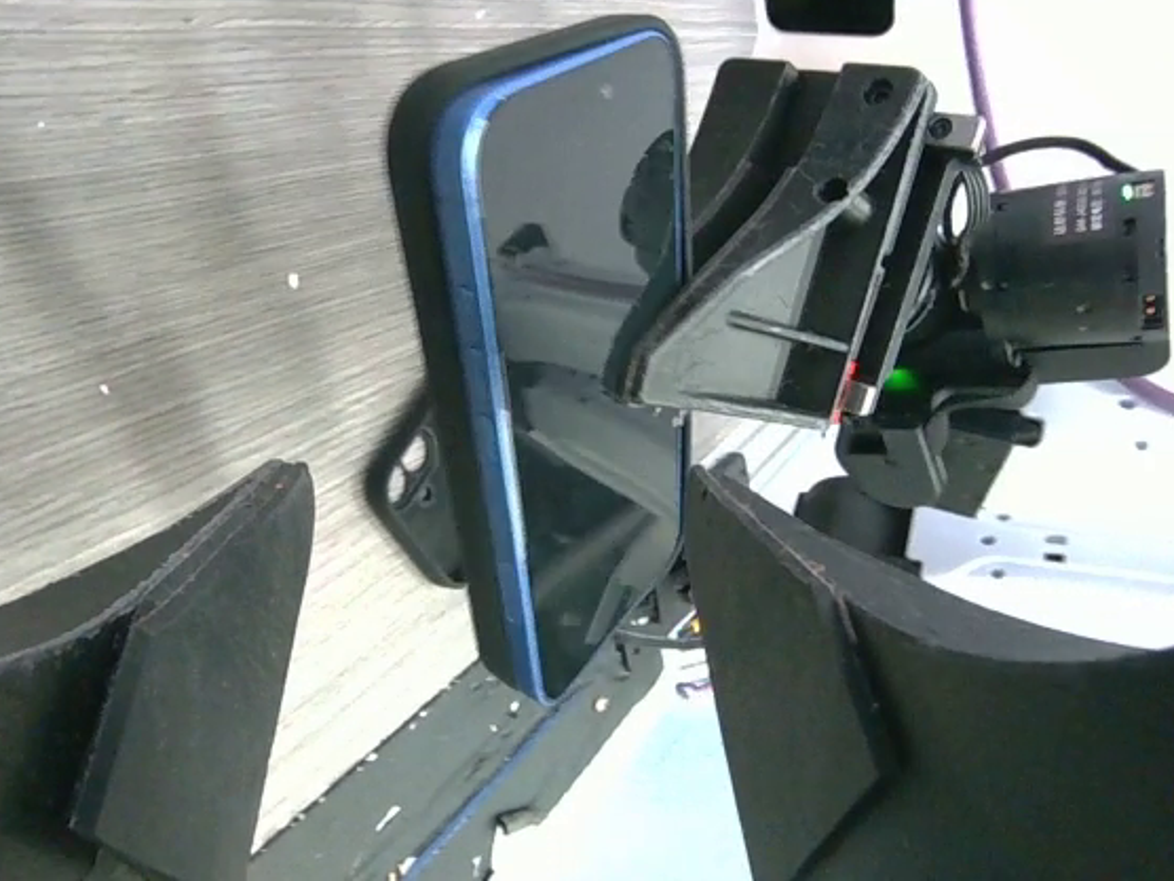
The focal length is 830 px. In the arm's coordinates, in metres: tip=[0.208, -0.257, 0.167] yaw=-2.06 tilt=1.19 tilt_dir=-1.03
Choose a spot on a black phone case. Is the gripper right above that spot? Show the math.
Black phone case: at (417, 115)
Going straight down, the gripper lands at: (85, 457)
Error right in the image ≈ -0.024 m (as if seen from straight overhead; perspective puts the point's pixel right of the landing spot)
Error up in the image ≈ 0.060 m
Image right, in the arm's axes = (cos(yaw), sin(yaw)) = (cos(-2.06), sin(-2.06)) = (-0.470, -0.883)
Image up, in the arm's axes = (-sin(yaw), cos(yaw)) = (0.883, -0.470)
Move = error right × image right + error up × image up = -0.024 × (-0.470, -0.883) + 0.060 × (0.883, -0.470) = (0.064, -0.007) m
New position = tip + move = (0.208, -0.257) + (0.064, -0.007) = (0.272, -0.264) m
Length of the move = √(0.064² + (-0.007)²) = 0.064 m
Lined up (within 0.02 m)? 0.064 ≥ 0.02, so no
